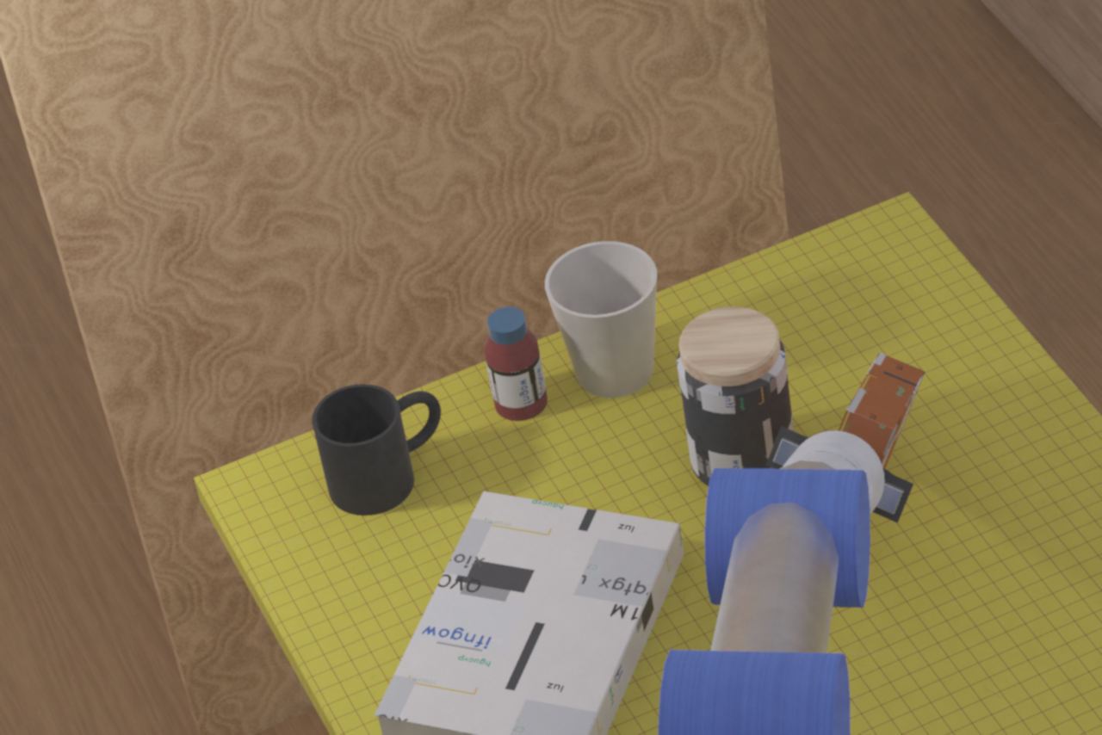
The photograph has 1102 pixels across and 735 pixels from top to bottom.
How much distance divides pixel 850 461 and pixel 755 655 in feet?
1.49

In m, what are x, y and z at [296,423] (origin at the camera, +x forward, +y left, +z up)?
(3.326, 0.232, -0.051)

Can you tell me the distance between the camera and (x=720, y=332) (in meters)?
2.76

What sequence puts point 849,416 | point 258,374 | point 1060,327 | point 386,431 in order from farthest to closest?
point 1060,327
point 258,374
point 386,431
point 849,416

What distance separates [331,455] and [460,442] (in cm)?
12.8

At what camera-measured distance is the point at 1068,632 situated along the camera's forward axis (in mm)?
2675

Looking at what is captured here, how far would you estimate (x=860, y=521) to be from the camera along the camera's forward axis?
8.024 feet

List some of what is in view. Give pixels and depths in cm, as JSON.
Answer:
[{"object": "mug", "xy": [369, 446], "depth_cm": 280.4}, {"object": "bottle", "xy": [514, 366], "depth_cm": 286.8}]

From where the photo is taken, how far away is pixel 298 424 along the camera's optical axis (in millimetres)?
3328

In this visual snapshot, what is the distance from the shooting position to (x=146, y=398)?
3.23 m

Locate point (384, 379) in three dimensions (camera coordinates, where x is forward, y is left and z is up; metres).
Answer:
(3.339, 0.153, -0.011)

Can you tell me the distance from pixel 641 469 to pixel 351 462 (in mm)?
229

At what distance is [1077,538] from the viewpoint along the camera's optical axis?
8.995ft

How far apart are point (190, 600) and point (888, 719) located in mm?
965

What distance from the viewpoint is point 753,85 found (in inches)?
130.32

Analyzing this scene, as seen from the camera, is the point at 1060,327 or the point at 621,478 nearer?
the point at 621,478

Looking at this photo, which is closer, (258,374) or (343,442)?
(343,442)

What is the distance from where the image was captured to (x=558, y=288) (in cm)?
289.6
